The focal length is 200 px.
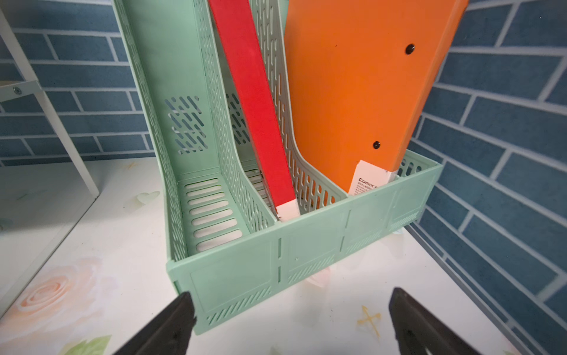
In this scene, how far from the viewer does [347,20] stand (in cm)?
23.1

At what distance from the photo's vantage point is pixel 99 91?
38.9 cm

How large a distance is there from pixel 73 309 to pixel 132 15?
312 millimetres

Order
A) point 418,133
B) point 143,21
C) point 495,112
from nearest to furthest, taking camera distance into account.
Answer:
point 495,112
point 143,21
point 418,133

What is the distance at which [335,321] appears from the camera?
0.195 metres

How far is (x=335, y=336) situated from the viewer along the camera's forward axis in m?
0.186

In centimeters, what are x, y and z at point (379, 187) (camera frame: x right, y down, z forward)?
(10.0, 0.4, 21.3)

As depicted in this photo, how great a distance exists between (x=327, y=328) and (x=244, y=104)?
198mm

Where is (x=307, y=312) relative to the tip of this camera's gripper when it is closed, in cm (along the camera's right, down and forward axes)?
(2.1, 6.9, 10.5)

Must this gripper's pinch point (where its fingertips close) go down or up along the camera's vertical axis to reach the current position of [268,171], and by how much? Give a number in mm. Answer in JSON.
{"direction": "up", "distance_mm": 59}

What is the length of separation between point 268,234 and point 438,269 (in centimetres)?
22.3

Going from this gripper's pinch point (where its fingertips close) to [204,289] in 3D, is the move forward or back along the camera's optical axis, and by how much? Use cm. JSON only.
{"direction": "forward", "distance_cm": 5.6}

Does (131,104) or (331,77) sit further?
(131,104)

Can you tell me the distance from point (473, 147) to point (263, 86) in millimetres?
280

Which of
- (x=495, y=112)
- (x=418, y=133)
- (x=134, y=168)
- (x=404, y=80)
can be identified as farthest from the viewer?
(x=134, y=168)

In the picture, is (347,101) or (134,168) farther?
(134,168)

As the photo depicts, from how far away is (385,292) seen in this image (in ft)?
0.722

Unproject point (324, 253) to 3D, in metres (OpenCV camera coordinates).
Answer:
(0.041, 0.071, 0.217)

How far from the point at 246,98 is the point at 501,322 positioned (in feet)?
1.168

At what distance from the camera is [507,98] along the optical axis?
0.707 ft

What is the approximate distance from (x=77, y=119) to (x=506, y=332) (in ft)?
2.421

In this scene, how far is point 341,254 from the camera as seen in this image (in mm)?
239

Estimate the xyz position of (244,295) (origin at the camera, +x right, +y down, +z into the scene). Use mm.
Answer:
(-38, 94, 180)

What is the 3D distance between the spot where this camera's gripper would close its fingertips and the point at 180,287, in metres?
0.090

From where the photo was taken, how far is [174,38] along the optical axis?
0.881 ft

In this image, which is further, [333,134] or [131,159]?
[131,159]

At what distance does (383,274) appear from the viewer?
0.236m
